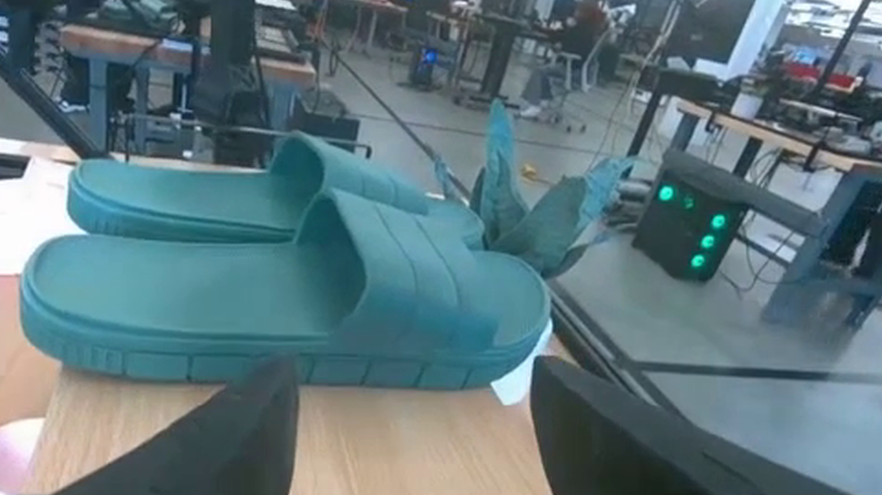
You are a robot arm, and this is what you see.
The green slide at (131,200) is located 0.260 metres from the end effector's fingertips.
